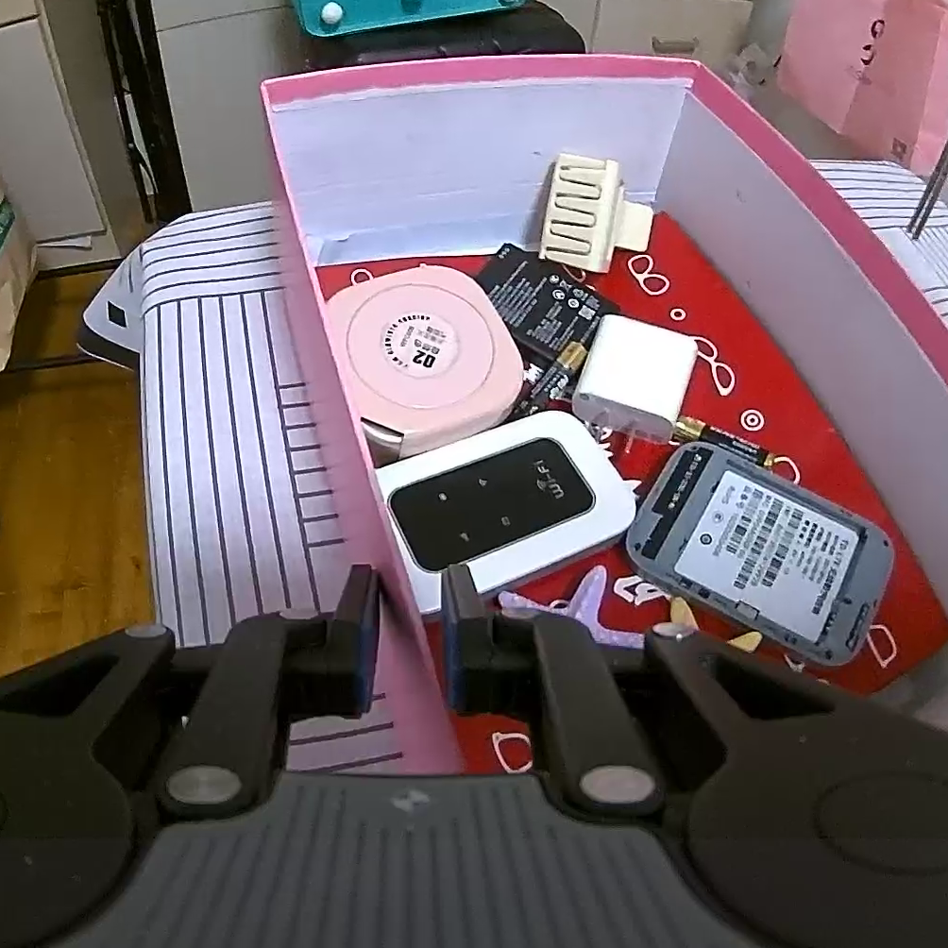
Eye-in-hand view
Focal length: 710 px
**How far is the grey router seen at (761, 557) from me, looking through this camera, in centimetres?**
22.8 centimetres.

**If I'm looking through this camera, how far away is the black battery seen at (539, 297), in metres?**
0.312 metres.

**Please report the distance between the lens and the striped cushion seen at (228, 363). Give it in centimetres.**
30.5 centimetres.

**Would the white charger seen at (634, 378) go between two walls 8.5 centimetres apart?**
Yep.

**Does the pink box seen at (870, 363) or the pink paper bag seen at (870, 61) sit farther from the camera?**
The pink paper bag.

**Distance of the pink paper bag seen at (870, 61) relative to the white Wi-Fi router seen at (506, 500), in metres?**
0.992 metres.

